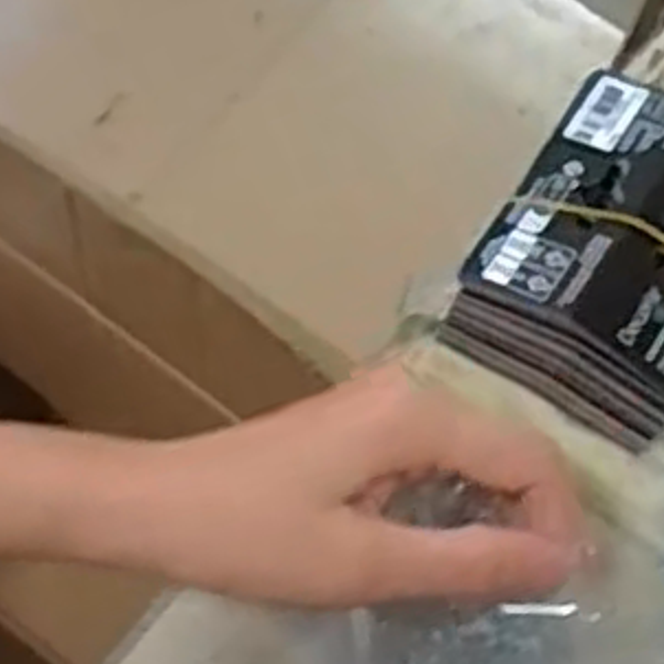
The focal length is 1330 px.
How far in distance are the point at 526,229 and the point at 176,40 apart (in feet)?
3.485

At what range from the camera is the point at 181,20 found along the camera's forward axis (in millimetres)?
1460

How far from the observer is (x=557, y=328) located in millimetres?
422

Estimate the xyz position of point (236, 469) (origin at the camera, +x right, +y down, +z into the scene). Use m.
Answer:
(-0.025, 0.035, 0.339)

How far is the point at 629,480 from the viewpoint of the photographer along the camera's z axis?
17.29 inches

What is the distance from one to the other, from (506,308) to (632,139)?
0.076 meters

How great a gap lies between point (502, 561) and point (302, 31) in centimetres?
116.8

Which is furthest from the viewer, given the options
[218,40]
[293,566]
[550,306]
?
[218,40]

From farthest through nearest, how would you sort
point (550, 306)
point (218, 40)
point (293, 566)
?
1. point (218, 40)
2. point (550, 306)
3. point (293, 566)

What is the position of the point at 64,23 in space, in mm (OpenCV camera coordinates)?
(-287, -327, 1467)

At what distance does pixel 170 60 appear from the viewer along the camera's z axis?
1.420m

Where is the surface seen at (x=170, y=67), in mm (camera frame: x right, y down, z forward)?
(-169, -271, 1417)

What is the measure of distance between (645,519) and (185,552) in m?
0.168

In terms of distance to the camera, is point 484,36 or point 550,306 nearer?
point 550,306

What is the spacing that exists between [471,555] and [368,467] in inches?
1.36

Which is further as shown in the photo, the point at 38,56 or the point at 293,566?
the point at 38,56

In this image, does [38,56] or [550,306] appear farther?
[38,56]

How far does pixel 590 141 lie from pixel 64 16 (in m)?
1.107

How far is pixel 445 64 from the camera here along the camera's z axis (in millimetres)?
1427

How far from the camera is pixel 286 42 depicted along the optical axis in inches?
56.24

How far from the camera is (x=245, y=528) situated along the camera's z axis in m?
0.334

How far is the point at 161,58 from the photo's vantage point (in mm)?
1424

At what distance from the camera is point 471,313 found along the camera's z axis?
436mm
